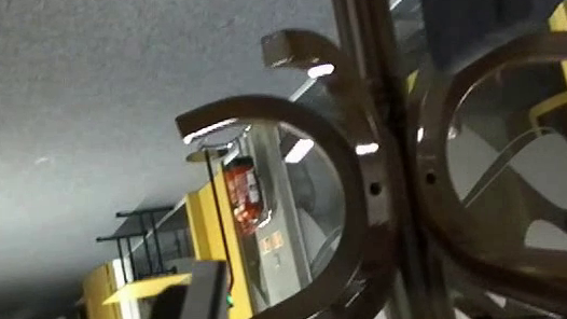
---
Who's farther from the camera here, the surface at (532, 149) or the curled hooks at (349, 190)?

the surface at (532, 149)

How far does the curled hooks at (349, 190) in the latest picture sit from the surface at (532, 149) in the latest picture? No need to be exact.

3.1 m

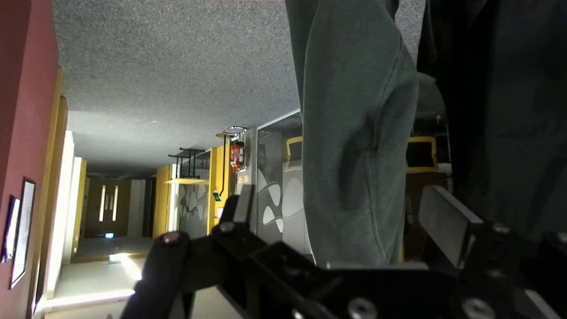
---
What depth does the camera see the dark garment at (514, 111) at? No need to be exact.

0.3 m

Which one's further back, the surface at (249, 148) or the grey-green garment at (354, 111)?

the surface at (249, 148)

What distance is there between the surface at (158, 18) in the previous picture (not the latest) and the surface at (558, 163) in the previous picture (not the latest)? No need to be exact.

1.9 m

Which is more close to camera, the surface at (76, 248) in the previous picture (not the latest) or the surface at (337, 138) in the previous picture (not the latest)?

the surface at (337, 138) in the previous picture (not the latest)

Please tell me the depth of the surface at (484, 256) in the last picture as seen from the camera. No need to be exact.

0.1 m

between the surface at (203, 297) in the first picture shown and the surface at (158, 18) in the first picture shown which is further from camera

the surface at (158, 18) in the first picture shown

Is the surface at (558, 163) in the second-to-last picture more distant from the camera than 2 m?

yes

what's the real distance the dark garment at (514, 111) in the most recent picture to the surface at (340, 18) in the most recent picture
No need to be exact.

0.2 m

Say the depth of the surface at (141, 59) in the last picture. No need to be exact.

2.9 m

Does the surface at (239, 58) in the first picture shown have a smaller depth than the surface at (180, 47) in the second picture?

no

